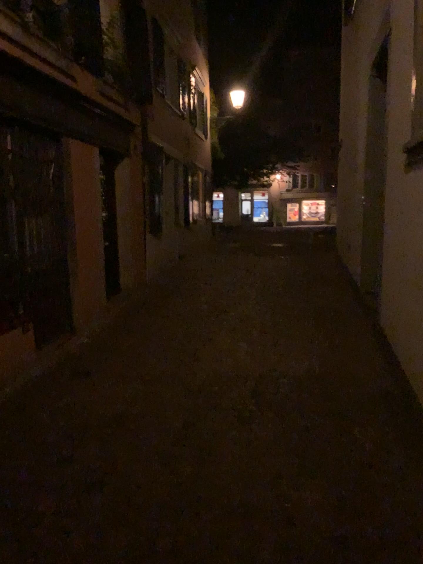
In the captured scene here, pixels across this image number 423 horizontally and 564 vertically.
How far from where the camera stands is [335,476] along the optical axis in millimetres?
2615

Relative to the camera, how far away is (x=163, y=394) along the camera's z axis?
149 inches

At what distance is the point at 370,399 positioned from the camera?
353 cm

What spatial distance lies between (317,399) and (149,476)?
1455 mm

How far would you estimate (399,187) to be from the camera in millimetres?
3949

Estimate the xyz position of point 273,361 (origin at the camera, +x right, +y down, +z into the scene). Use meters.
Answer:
(0.58, 0.79, 4.38)

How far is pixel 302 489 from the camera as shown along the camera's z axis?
2521 millimetres

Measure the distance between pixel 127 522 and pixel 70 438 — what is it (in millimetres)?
943

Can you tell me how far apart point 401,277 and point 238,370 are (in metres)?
1.58

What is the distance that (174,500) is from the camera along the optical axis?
8.19 feet

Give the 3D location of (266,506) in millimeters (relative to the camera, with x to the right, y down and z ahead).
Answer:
(283, 1169, 2400)

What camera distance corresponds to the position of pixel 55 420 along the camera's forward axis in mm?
3354

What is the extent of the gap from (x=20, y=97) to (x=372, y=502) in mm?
3949

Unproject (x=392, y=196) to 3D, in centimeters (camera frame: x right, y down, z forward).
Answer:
(158, -70, 413)

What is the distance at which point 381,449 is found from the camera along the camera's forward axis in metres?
2.85

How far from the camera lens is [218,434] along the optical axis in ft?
10.3

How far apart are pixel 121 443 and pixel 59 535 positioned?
2.74 ft
